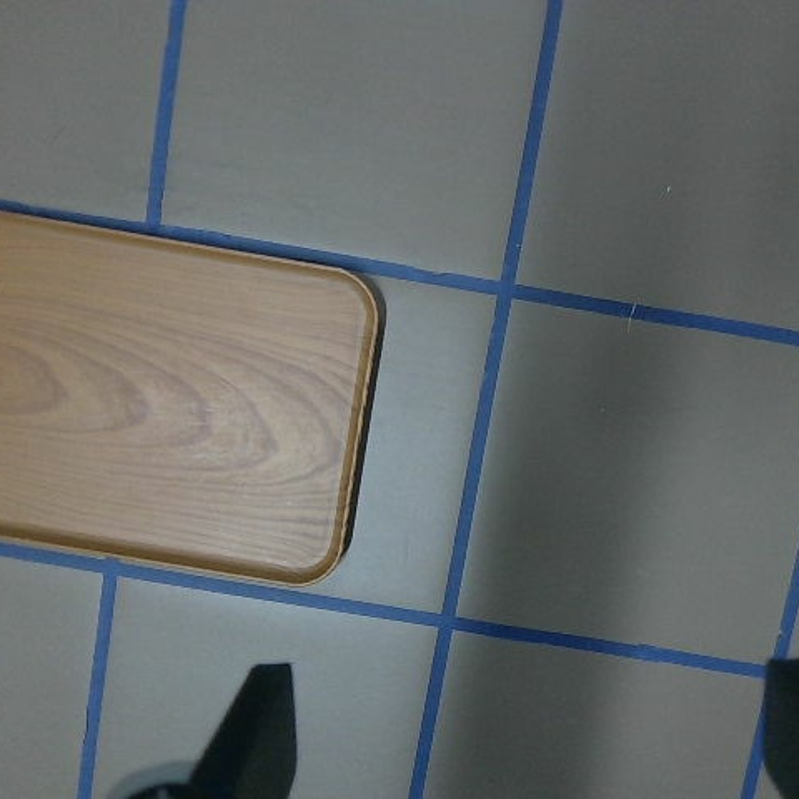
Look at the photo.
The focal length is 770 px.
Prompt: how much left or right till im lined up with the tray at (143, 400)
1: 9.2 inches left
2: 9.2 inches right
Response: 1

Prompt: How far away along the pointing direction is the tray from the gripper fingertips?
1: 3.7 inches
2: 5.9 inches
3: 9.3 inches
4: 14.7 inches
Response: 4

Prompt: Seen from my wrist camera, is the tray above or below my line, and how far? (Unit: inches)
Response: 0.8 inches up

